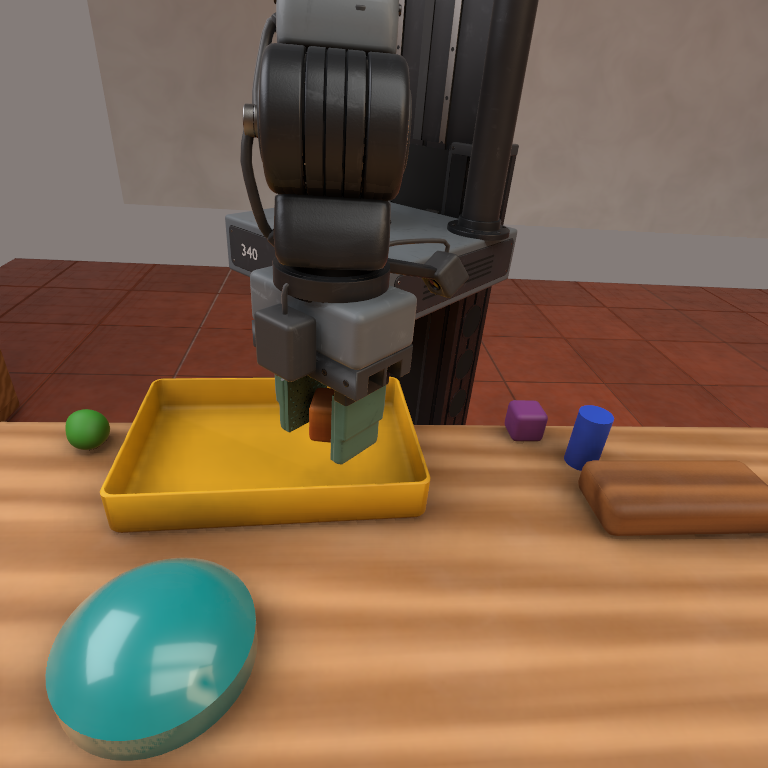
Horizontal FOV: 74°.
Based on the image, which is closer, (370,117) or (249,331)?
(370,117)

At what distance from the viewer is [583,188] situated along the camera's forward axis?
15.180 ft

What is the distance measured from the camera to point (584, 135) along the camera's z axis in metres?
4.395

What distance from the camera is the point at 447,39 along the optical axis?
0.719 metres

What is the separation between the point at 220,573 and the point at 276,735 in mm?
86

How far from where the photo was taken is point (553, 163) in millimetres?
4492

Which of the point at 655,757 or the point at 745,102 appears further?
the point at 745,102

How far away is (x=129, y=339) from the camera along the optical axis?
7.348 ft

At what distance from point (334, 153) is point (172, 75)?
4.601 m

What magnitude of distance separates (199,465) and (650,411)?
80.20 inches

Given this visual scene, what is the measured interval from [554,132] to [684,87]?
111.8cm

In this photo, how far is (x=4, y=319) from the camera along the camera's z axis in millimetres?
2318

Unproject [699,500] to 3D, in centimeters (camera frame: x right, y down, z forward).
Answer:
(23.0, 8.5, 36.9)

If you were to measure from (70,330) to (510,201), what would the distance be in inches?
147.92

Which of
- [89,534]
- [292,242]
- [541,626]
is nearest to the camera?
[292,242]

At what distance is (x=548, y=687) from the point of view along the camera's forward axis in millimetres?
275

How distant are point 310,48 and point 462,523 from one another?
0.308 metres

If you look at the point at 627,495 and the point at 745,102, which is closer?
the point at 627,495

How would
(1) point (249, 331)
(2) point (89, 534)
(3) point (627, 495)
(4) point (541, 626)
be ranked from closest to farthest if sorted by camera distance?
1. (4) point (541, 626)
2. (2) point (89, 534)
3. (3) point (627, 495)
4. (1) point (249, 331)

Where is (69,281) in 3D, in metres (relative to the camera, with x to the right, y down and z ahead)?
(-1.713, -0.558, 2.765)

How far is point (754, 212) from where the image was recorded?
488.7cm

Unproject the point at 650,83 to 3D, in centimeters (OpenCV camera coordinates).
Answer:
(222.2, -250.5, 423.2)

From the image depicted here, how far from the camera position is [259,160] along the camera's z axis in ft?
14.009
